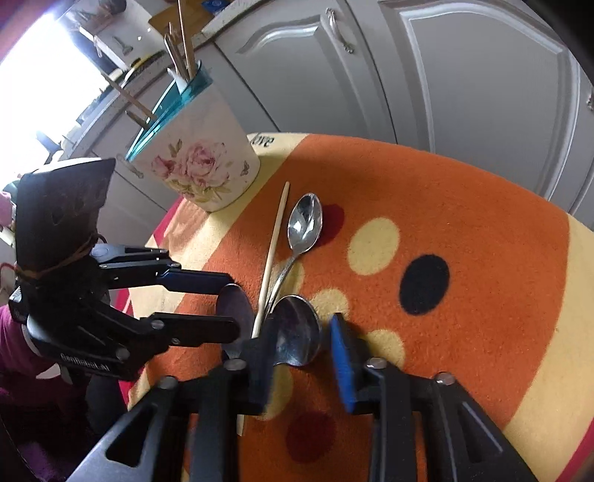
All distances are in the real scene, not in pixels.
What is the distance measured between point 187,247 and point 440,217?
9.46 inches

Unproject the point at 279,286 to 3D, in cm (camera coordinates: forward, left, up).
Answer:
(15.0, 1.3, -1.5)

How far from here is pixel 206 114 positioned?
0.499 ft

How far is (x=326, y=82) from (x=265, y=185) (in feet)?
1.319

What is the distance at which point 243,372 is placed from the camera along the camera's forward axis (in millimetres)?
76

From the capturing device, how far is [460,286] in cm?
10.1

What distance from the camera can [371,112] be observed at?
0.417m

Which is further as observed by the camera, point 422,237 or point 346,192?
point 346,192

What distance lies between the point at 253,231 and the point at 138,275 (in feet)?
0.336

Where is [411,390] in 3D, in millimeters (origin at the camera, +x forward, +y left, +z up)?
(66, -41, -46)

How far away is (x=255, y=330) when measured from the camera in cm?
13.4

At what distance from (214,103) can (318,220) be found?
0.143 m

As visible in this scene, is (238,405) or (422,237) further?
(422,237)

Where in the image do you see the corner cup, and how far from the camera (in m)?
(200, 162), 0.177 m

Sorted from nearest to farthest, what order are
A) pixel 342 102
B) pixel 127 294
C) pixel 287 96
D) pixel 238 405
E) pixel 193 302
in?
pixel 238 405, pixel 193 302, pixel 127 294, pixel 342 102, pixel 287 96

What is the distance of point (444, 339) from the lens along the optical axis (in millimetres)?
94

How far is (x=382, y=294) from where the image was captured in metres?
0.121

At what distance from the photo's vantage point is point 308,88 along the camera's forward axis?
1.484 ft
